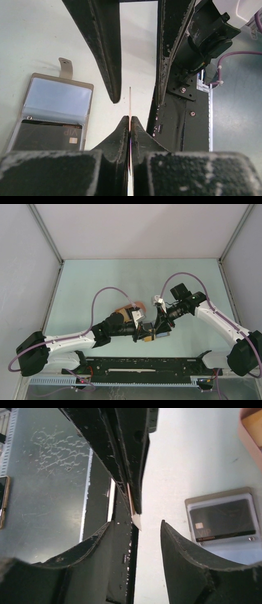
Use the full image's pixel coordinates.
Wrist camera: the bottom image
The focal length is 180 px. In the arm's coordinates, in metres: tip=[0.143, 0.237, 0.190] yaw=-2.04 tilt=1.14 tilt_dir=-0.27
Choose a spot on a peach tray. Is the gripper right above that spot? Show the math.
Peach tray: at (252, 448)
Spot straight below the gripper: (177, 535)
Gap right in the image: about 0.124 m
Gap up in the image: about 0.123 m
Image right, in the arm's axes = (cos(yaw), sin(yaw)) = (cos(-2.04), sin(-2.04)) = (-0.452, -0.892)
Image up, in the arm's axes = (-sin(yaw), cos(yaw)) = (0.892, -0.452)
Move = gap right * image right + gap up * image up = 0.124 * (-0.452, -0.892) + 0.123 * (0.892, -0.452) = (0.054, -0.166) m
Target = tip + move = (0.143, 0.237) + (0.054, -0.166) = (0.197, 0.071) m
Distance to move = sqrt(0.054^2 + (-0.166)^2) = 0.175 m
Lined up (within 0.02 m)? 0.175 >= 0.02, so no
